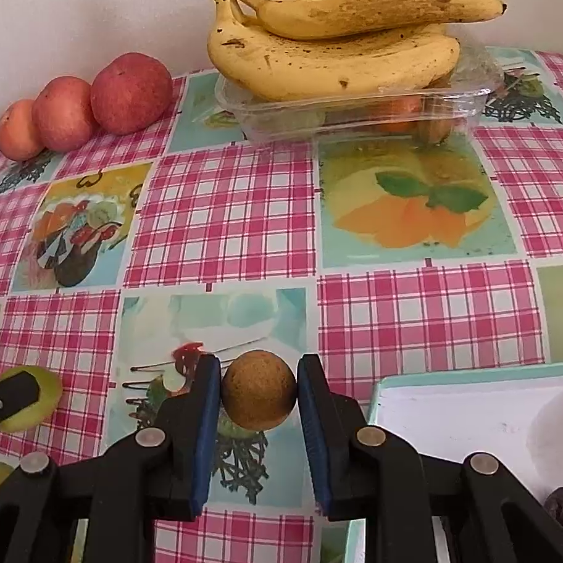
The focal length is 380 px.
* **estimated width of the small brown round fruit at pixel 257,383:** 1 inch
* **the small brown round fruit at pixel 257,383 depth:** 4 inches
